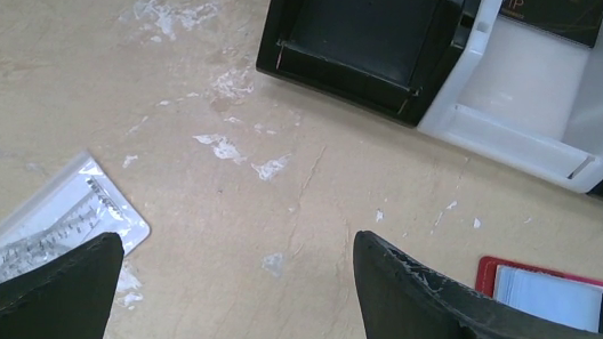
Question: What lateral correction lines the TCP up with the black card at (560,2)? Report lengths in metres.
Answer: For the black card at (560,2): 0.24 metres right.

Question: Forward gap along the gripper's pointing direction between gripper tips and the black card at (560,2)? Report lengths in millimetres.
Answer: About 238 millimetres.

